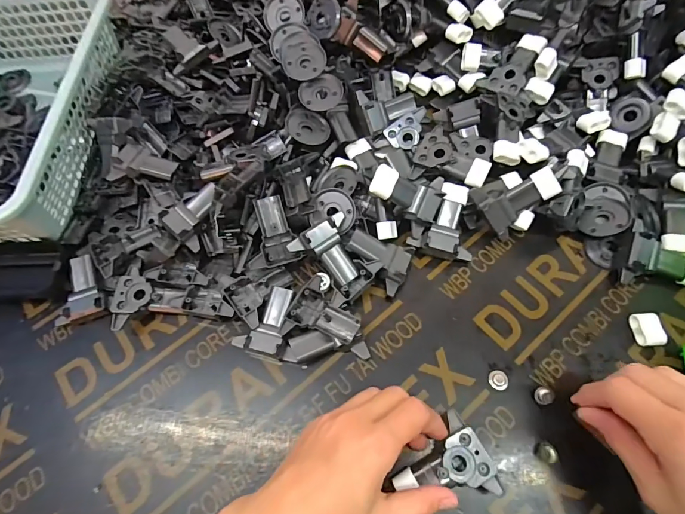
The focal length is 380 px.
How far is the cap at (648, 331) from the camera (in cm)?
30.6
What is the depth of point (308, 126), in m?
0.369
